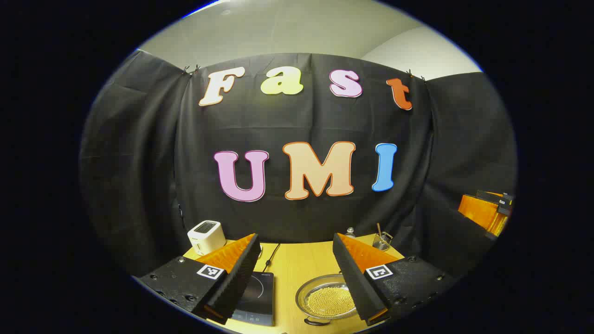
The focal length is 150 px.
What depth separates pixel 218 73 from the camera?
2.096 ft

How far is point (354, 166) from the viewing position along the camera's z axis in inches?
26.79

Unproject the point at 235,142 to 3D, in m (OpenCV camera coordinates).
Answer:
(-0.305, -0.158, 0.672)

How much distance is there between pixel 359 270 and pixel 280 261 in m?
0.678

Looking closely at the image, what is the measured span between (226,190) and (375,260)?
2.474ft

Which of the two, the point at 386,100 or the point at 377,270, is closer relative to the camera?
the point at 377,270

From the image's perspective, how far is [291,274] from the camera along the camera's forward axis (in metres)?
0.489

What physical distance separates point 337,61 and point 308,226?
3.649ft

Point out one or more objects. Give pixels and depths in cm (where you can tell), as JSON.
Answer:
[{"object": "black induction cooktop", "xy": [258, 292]}, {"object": "wire holder", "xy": [382, 240]}, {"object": "white toaster", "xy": [206, 237], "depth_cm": 53.3}, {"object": "wooden table", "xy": [297, 264], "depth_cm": 56.4}, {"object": "shallow silver pot", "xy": [324, 298]}, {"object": "dark loop handle", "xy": [316, 323]}]

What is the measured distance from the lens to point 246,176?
27.27 inches

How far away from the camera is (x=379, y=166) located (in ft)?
2.230

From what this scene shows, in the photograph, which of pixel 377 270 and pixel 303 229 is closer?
pixel 377 270

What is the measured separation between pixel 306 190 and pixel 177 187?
2.569 ft

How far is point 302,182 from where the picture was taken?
2.219 feet

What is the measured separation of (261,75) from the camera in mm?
645

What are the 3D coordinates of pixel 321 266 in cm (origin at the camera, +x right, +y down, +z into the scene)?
(10.8, 49.5, 54.1)

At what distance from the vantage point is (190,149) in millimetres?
675
